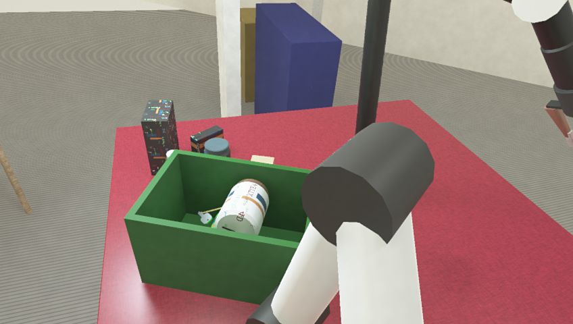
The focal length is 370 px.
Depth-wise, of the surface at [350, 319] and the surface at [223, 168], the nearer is the surface at [350, 319].
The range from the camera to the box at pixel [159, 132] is 87 centimetres.
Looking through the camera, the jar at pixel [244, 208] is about 64 centimetres away.
